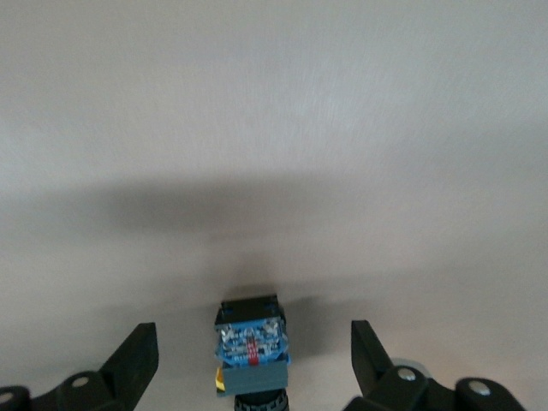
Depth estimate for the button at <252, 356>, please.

15.5 cm

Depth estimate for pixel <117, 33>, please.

15.5 cm

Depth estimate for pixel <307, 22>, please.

15.8 cm

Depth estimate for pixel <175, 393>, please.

18.5 cm

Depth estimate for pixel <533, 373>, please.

19.4 cm

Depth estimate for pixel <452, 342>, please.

18.8 cm

